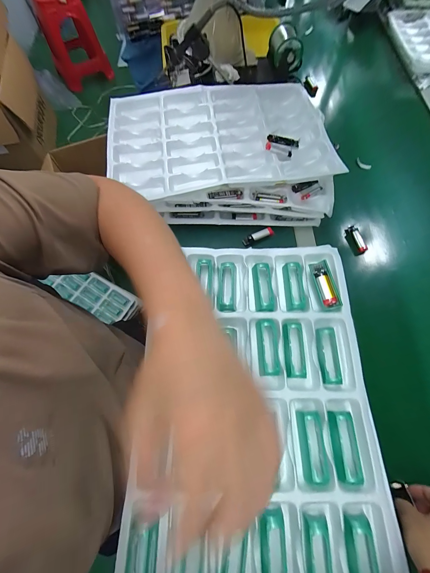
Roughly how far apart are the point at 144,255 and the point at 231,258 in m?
0.193

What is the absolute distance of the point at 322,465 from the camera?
0.307m

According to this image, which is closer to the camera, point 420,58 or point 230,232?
point 230,232

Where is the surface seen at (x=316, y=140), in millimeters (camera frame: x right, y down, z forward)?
(218, -312, 515)

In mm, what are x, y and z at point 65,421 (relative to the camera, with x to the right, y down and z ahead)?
(-135, 122, 218)

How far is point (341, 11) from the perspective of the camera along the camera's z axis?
90.7 centimetres

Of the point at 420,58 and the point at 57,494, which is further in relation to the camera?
the point at 420,58

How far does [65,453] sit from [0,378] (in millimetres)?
90

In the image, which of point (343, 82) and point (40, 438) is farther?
point (343, 82)

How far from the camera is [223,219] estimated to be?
53.1 centimetres

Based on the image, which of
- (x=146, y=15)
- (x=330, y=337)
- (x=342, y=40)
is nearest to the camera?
(x=330, y=337)

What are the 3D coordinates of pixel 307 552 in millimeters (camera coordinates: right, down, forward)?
(105, 302, 273)

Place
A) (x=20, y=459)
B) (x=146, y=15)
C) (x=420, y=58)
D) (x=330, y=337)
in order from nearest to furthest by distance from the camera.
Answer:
(x=20, y=459) < (x=330, y=337) < (x=420, y=58) < (x=146, y=15)

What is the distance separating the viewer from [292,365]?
337 mm

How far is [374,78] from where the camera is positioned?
1.004 metres

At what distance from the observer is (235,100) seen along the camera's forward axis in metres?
0.574

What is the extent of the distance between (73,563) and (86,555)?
0.78 inches

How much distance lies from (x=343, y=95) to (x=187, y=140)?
105.5 cm

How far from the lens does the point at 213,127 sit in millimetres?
528

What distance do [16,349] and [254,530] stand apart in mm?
320

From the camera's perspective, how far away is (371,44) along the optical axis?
0.937m

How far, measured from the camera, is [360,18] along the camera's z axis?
2.831 ft

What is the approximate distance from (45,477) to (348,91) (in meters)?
1.572
